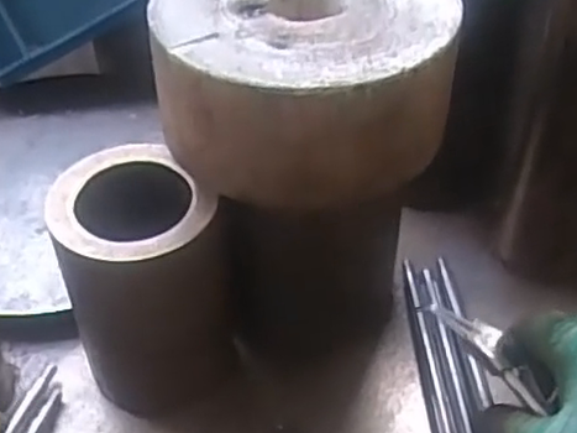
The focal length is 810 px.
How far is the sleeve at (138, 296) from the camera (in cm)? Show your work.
Endpoints: (110, 147), (188, 402)
Real size ≈ 14.9 cm
Size in pixels = √((188 - 110)² + (402 - 147)²) = 267 px
Depth = focal length × real size / size in pixels = 810 × 14.9 / 267 = 45.2 cm
